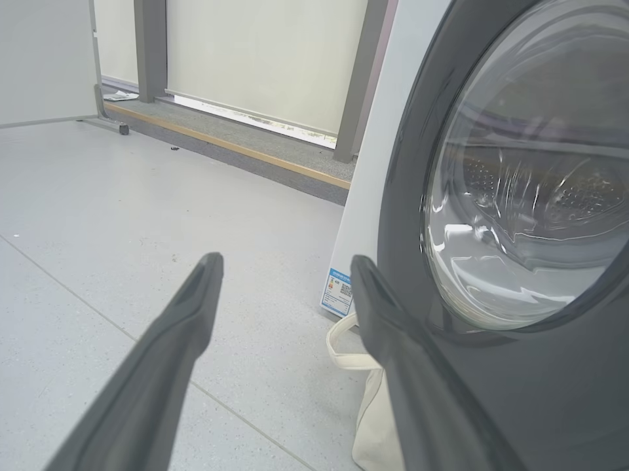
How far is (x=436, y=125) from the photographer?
488mm

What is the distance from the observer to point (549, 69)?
424mm

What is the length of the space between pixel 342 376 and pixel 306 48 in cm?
133.2

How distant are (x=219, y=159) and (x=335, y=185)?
613 millimetres

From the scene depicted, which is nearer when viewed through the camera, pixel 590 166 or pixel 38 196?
pixel 590 166

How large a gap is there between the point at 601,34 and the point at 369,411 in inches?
22.53

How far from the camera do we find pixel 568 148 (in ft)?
1.511

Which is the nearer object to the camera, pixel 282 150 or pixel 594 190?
pixel 594 190

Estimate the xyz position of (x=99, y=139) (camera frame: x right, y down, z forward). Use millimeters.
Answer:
(-1075, -483, 1523)

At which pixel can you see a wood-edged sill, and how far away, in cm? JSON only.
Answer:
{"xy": [231, 140], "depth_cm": 148.3}

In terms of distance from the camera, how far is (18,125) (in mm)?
1311

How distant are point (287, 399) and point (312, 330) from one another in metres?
0.176

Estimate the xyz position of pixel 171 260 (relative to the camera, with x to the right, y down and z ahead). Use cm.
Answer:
(-38.6, 6.9, 84.5)

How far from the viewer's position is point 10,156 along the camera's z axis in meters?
1.197

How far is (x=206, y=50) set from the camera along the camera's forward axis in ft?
5.333

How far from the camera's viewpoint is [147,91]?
178.9 cm

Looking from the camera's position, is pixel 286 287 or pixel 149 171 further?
pixel 149 171

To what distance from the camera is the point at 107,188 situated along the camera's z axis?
1.113 m
